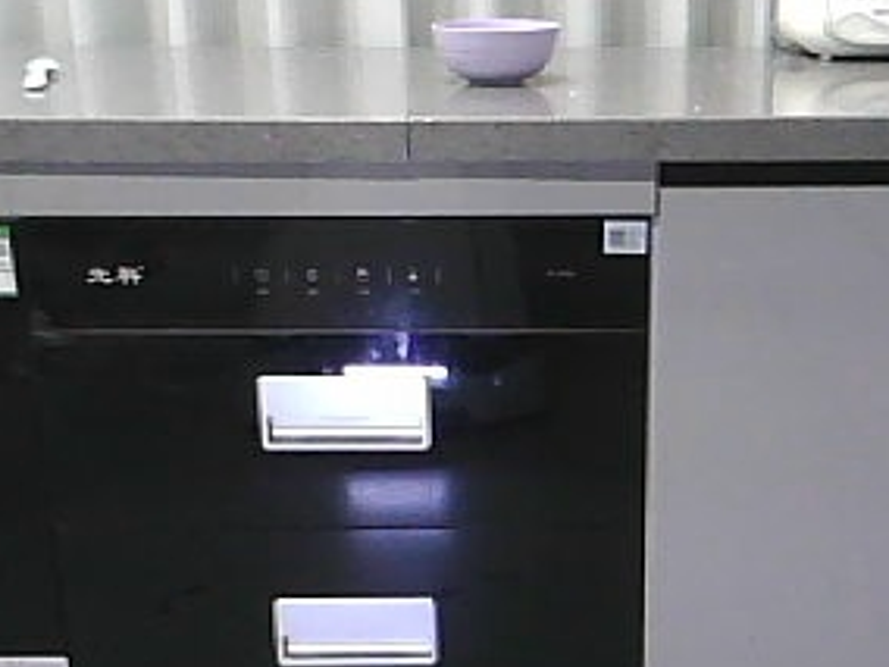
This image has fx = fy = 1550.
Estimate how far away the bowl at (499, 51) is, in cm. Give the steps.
Physical size: about 11.3 cm
Endpoints: (439, 51), (552, 51)
Size in the image = 552 - 439 = 113 px
Distance = focal length * physical size / size in the image = 1550 * 11.3 / 113 = 155.0 cm
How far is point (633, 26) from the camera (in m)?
1.998
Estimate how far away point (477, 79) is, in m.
1.581
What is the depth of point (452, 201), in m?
1.415
